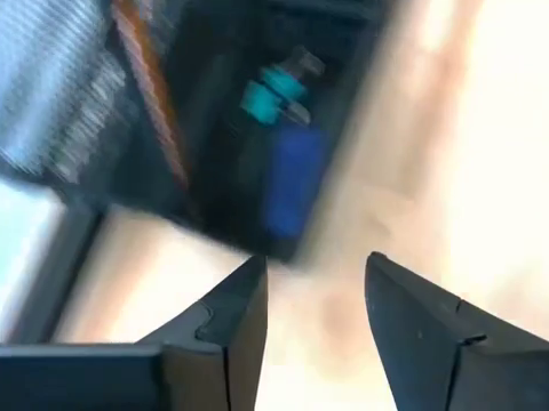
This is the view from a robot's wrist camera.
Input: What depth would a depth sensor at the camera report for the surface at (x=245, y=201)?
Output: 173mm
Input: What's the range from the camera to the surface at (x=539, y=168)?
Output: 148mm
Input: Find the distance between the surface at (x=245, y=201) and the surface at (x=388, y=277).
Output: 97mm
Input: Which is nearer in depth, the surface at (x=53, y=317) or the surface at (x=478, y=332)?
Output: The surface at (x=478, y=332)
Input: Estimate the distance between the camera and the surface at (x=388, y=277).
Output: 86mm
Input: How far is the surface at (x=478, y=332) to the surface at (x=294, y=242)?
Output: 110mm
Input: How far away does the surface at (x=397, y=201) sit from the point where this was shot?
Output: 162mm
Input: 100mm — is the surface at (x=294, y=242) closer than that to the camera? True or false?
Output: False
